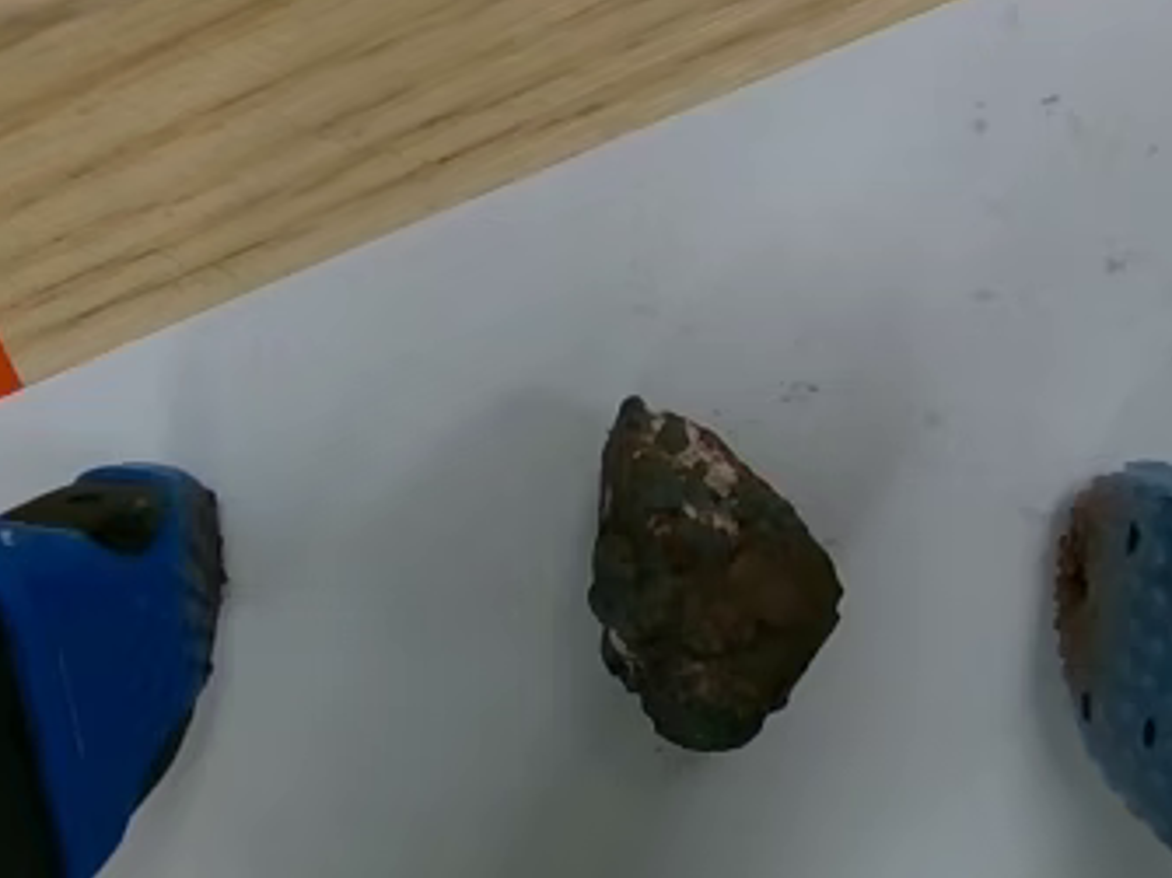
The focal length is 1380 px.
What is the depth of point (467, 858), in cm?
12.8
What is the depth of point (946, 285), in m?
0.111
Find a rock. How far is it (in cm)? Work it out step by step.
Location: (715, 585)
Opposite edges: (599, 493), (792, 685)
Apparent size = sqrt((792 - 599)^2 + (685 - 493)^2) = 272 px
True size ≈ 2.0 cm
Depth = focal length * true size / apparent size = 1380 * 2.0 / 272 = 10.1 cm
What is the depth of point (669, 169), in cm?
10.8
